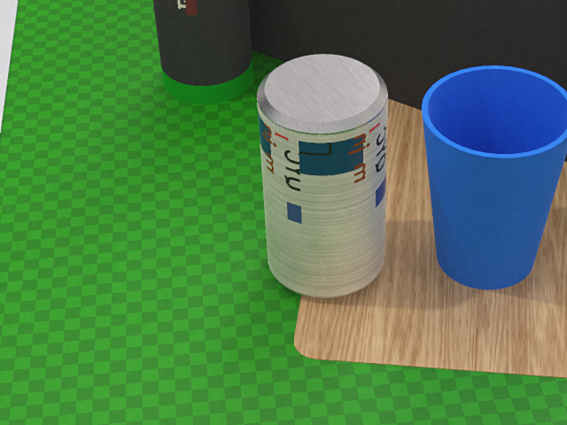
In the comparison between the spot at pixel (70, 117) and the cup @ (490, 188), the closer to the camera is the cup @ (490, 188).
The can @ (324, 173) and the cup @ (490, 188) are 8.4 cm apart.
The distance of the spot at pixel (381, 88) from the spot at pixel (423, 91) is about 18.0 cm.
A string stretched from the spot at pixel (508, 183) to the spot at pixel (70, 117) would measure 32.5 cm.
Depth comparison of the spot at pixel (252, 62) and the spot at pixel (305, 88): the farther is the spot at pixel (252, 62).
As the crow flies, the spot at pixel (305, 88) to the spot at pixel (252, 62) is 21.9 cm.
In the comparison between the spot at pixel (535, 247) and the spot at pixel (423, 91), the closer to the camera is the spot at pixel (535, 247).
